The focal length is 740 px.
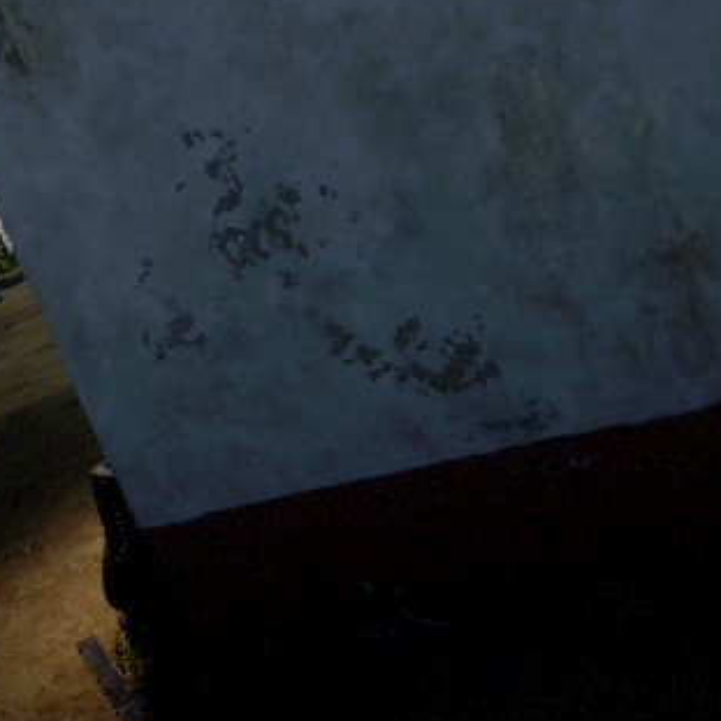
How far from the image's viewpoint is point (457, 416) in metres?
3.72

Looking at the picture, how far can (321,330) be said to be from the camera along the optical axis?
3627 mm

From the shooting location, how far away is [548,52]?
120 inches

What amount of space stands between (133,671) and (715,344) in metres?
3.46

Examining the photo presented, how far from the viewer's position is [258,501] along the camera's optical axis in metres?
4.04

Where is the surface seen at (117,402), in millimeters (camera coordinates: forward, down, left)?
(3906, 219, 1318)

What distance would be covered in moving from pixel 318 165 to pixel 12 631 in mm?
4247

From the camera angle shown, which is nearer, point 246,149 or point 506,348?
point 246,149

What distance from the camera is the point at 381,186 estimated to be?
3.33 metres

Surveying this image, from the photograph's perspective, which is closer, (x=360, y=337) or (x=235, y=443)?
(x=360, y=337)

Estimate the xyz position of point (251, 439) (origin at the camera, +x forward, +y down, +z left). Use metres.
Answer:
(3.90, 0.39, 0.58)

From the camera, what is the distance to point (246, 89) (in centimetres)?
321

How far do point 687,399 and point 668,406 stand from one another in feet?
0.26

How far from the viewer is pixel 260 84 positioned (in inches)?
126

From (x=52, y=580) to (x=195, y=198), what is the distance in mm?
3996

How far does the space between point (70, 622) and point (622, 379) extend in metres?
4.03

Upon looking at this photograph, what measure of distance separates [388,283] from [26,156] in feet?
6.28

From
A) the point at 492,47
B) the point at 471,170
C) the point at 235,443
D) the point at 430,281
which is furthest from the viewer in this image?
the point at 235,443

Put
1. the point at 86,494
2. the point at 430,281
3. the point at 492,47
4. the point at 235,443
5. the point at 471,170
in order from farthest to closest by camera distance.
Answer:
the point at 86,494, the point at 235,443, the point at 430,281, the point at 471,170, the point at 492,47

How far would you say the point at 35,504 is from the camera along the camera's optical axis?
7868mm

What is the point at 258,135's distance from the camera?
3289 millimetres

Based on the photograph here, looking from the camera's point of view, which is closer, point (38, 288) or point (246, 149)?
point (246, 149)

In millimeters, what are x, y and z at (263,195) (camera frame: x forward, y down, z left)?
(3396, -780, 462)
